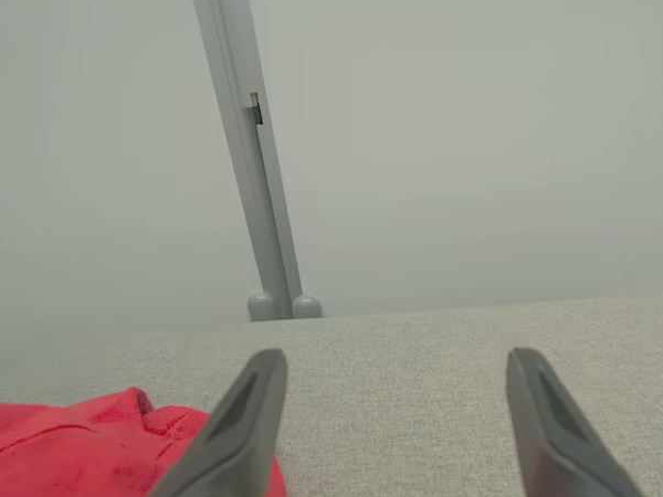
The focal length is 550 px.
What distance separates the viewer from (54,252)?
31.35 inches

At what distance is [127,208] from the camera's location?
29.88 inches

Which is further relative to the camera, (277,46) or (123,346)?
(277,46)

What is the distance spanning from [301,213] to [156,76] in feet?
0.75

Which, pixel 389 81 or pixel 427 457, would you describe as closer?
pixel 427 457

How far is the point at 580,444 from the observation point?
0.246 ft

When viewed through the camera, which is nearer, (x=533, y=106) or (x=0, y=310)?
(x=533, y=106)

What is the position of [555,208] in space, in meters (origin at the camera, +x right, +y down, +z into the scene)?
(0.280, -0.051, 0.670)

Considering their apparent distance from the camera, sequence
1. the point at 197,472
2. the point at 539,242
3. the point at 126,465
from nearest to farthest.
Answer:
the point at 197,472
the point at 126,465
the point at 539,242

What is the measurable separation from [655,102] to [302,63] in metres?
0.40

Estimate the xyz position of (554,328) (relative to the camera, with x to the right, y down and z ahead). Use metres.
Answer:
(0.163, 0.058, 0.381)

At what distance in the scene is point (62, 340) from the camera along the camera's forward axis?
47.4 centimetres

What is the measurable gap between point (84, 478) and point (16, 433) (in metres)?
0.03

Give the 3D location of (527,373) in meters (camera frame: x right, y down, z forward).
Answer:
(0.034, 0.022, 0.090)

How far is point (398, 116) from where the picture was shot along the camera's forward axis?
65.4cm

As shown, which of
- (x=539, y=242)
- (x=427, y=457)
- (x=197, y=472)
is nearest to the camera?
(x=197, y=472)

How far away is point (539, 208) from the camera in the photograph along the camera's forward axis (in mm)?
673

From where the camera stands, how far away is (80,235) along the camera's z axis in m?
0.78

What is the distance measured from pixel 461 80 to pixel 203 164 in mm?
332

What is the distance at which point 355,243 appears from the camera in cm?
72.6

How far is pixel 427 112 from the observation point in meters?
0.65

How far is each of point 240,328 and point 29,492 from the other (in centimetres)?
29.9

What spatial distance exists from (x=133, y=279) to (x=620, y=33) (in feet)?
2.26
